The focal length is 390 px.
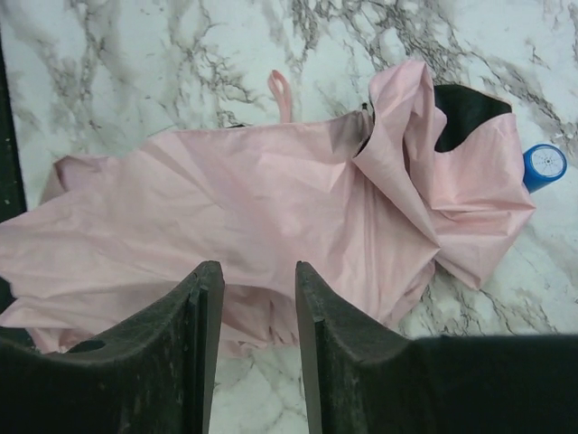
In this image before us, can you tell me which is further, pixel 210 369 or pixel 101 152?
pixel 101 152

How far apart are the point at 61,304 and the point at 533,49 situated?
0.427m

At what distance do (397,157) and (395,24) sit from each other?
0.737 ft

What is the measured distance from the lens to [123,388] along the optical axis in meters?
0.052

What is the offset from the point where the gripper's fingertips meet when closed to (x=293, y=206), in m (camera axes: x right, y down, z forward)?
(0.014, -0.025, 0.067)

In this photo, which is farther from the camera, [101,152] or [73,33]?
[73,33]

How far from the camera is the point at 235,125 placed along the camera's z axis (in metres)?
0.355

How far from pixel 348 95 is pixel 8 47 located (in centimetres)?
34.9

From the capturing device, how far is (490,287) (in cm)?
31.6

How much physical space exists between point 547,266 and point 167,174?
0.992 feet

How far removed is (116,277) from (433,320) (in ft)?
0.793

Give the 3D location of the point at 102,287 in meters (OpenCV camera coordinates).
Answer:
(-0.083, 0.031, 0.170)

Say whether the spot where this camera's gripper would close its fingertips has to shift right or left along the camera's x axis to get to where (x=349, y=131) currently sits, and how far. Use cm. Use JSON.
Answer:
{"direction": "right", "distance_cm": 4.5}

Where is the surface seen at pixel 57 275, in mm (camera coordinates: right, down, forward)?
(-106, 27, 173)

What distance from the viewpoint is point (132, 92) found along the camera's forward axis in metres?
0.368

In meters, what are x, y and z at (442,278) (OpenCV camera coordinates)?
(0.123, 0.050, 0.318)

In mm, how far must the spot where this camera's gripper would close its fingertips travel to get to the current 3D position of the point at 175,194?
59

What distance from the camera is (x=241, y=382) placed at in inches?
11.91

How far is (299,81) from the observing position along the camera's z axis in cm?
36.5

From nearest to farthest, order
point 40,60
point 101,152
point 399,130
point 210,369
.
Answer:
point 210,369 → point 399,130 → point 101,152 → point 40,60

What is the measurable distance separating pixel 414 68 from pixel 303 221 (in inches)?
4.52

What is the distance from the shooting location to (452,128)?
309 millimetres

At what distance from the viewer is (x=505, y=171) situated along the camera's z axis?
27.6 cm

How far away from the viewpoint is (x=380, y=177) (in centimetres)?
21.7

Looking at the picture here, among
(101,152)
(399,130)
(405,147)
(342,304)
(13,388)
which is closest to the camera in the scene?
(13,388)

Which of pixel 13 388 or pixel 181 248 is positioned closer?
pixel 13 388

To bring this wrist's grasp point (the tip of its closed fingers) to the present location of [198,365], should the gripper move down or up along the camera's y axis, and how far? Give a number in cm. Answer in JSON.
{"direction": "down", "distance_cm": 1.9}
